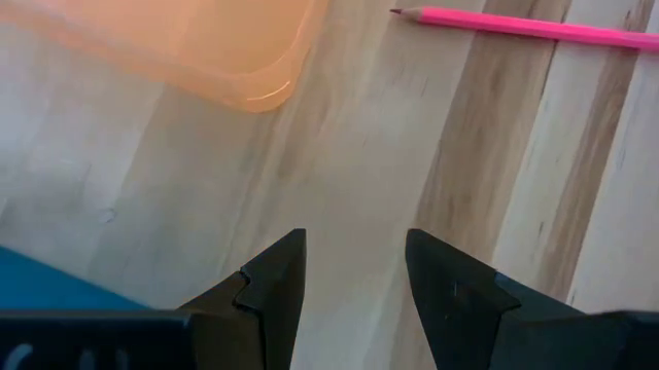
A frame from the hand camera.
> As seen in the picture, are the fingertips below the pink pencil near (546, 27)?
yes
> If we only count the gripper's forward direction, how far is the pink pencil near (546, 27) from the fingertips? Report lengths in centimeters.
9.2 centimeters
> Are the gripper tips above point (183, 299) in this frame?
yes
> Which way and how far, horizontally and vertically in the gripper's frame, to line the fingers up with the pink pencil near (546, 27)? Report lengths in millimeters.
right: 100 millimeters and up: 75 millimeters
